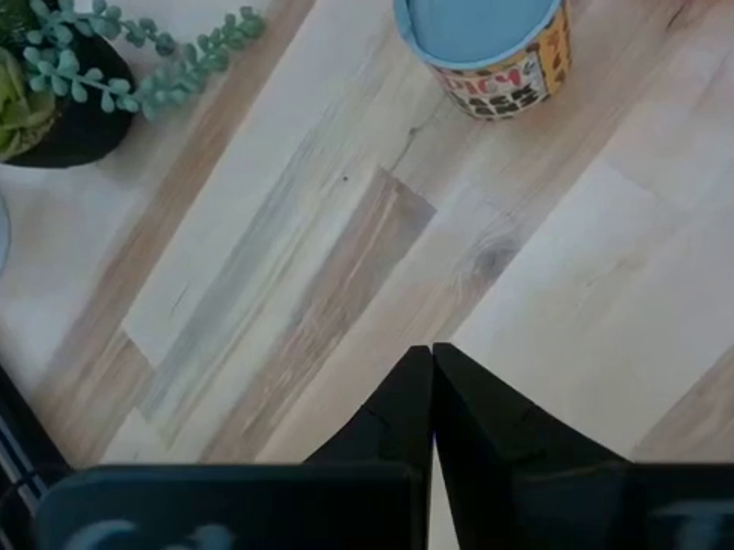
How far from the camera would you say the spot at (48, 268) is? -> 36.7 centimeters
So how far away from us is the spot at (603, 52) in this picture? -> 21.2 centimeters
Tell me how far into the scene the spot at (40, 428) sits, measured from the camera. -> 35.9 centimeters
